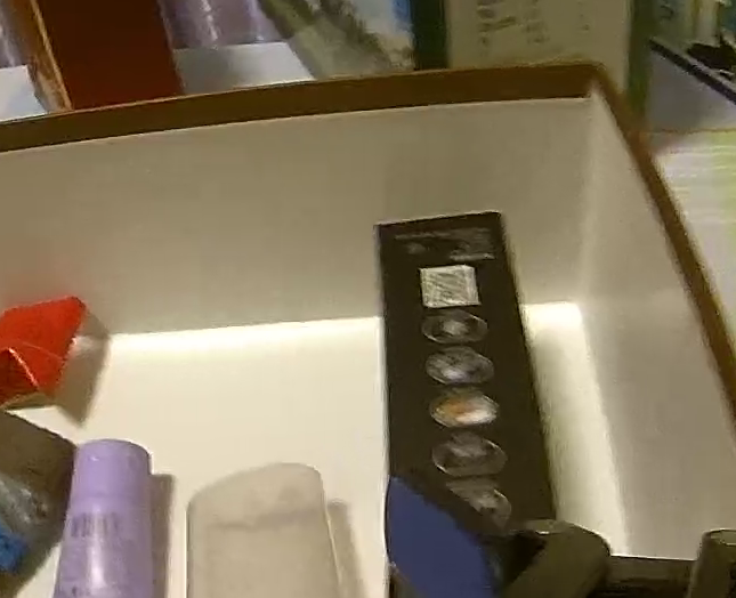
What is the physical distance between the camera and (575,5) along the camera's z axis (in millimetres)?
344

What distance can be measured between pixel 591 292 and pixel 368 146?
0.359 feet

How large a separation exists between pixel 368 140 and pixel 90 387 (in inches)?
6.19

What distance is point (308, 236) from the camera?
32.9cm

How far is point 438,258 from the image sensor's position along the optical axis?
0.273 m

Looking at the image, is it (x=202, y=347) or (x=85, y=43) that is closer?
(x=202, y=347)

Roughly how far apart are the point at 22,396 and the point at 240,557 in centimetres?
12.3

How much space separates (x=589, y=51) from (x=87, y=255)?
236 mm

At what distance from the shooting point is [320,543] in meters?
0.286

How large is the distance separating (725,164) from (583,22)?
0.126 meters

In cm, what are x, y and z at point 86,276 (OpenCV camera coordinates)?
(-11.6, -0.9, 34.0)

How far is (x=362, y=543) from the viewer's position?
28.8 centimetres

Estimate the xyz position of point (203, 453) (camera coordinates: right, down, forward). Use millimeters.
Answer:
(-62, 60, 322)

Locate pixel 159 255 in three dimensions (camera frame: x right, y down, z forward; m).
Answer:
(-0.083, -0.018, 0.333)

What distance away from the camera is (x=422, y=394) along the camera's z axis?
237mm

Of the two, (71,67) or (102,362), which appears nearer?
(102,362)

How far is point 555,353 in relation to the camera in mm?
343

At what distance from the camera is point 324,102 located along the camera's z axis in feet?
0.949

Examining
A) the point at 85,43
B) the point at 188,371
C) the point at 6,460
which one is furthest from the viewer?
the point at 85,43

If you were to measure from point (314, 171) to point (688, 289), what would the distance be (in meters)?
0.145

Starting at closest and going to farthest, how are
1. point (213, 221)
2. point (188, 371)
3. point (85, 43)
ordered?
point (213, 221) → point (188, 371) → point (85, 43)

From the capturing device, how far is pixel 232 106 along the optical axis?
28.8 centimetres

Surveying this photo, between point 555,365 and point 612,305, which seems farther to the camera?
point 555,365
